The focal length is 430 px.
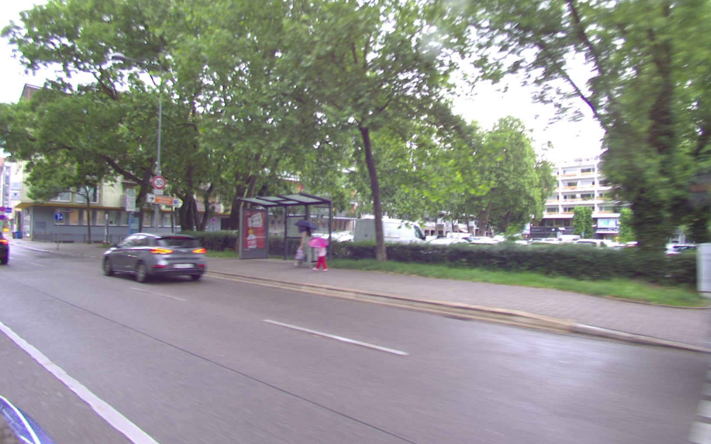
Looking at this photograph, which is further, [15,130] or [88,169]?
[88,169]

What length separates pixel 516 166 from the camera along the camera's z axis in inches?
2341

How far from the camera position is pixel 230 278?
14221 millimetres

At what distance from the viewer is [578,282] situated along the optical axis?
11071mm

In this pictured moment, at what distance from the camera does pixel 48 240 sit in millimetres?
41712

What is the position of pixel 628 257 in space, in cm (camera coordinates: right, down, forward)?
(790, 101, 1221)

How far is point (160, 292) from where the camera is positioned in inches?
424

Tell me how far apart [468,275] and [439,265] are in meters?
3.58

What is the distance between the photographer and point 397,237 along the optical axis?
2179cm

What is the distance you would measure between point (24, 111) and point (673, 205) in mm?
41934

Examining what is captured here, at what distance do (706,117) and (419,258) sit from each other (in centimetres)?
1108

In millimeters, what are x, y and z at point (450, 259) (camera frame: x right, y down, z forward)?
(3687, 1422, 16584)

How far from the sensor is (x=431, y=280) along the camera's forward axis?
12.2 metres

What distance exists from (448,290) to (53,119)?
2423cm

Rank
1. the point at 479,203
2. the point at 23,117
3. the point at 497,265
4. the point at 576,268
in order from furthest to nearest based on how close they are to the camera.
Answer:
1. the point at 479,203
2. the point at 23,117
3. the point at 497,265
4. the point at 576,268

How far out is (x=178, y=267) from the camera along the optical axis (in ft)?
39.0

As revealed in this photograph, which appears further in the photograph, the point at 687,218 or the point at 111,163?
the point at 111,163

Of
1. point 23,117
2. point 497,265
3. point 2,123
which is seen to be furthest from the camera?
point 23,117

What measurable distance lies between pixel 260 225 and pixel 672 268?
16.2 metres

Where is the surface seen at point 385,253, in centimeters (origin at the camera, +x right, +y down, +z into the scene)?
(116, 120, 1691)

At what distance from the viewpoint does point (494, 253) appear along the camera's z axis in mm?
14896

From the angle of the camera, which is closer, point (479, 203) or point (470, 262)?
point (470, 262)

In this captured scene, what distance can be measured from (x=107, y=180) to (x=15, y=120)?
15.7 m
